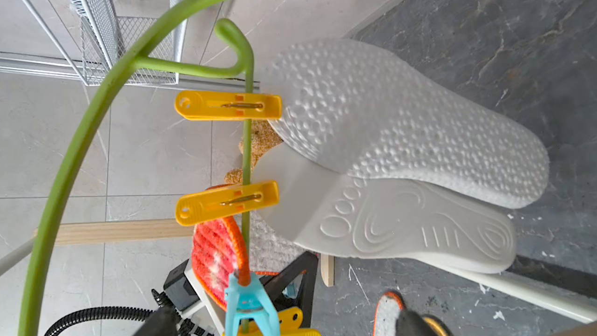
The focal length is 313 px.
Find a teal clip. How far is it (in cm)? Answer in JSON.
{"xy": [246, 311], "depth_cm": 16.7}
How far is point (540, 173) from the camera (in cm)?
21.6
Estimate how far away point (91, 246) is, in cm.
74.7
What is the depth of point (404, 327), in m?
0.088
